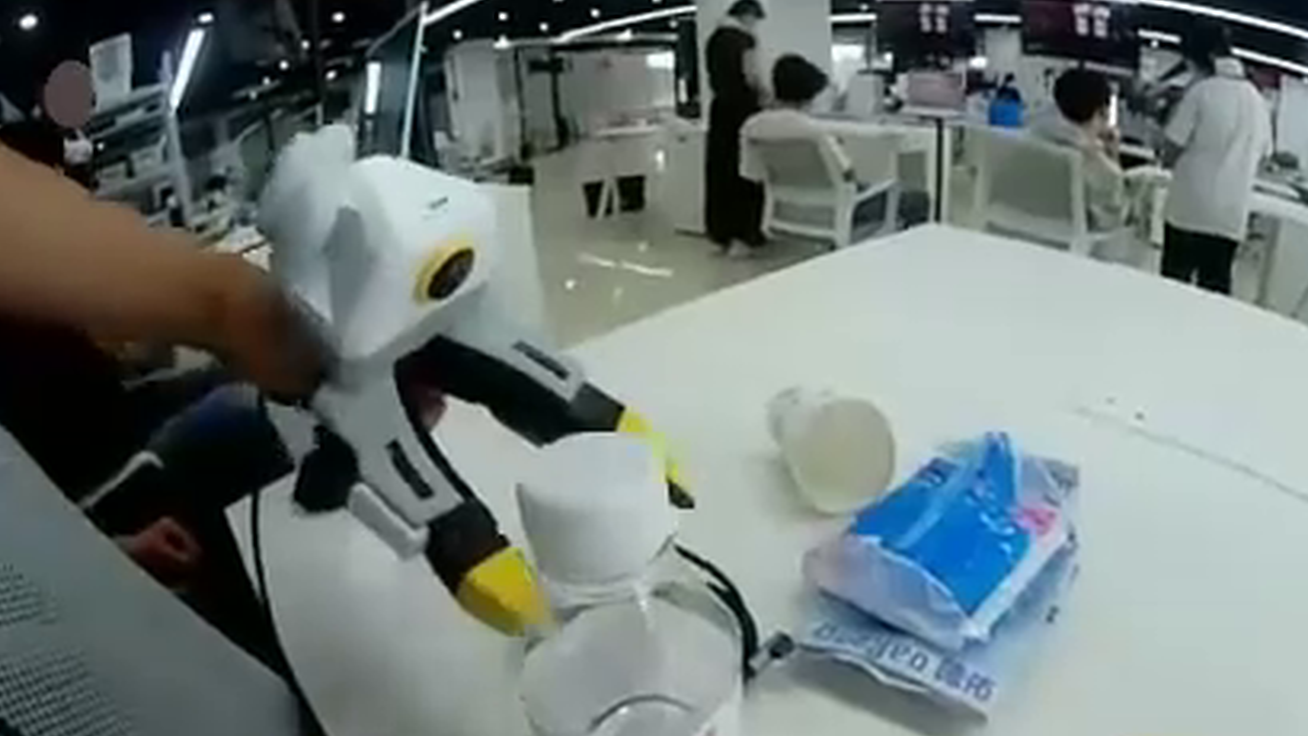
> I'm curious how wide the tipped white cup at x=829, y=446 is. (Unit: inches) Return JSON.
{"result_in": 2.8}
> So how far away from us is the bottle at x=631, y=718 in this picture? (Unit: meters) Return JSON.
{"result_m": 0.156}
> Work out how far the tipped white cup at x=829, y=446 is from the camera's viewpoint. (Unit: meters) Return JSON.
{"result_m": 0.397}
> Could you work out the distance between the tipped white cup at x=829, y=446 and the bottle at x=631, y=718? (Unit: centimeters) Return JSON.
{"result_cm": 26.7}
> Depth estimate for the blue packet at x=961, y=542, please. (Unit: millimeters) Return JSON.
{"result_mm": 322}
